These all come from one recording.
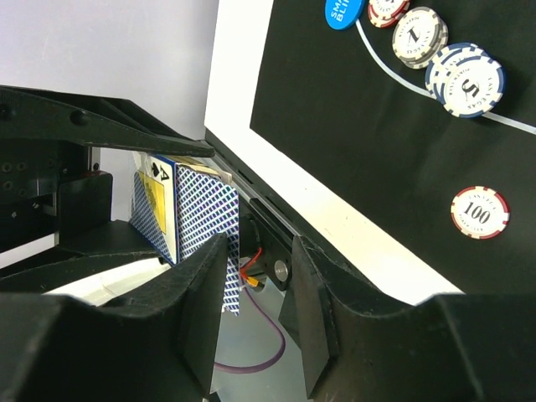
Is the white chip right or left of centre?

Right

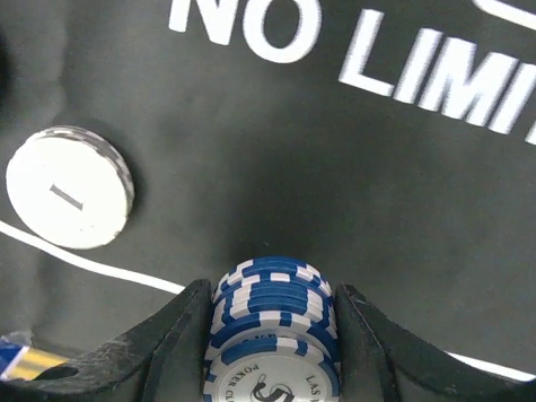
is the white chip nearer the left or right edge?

Left

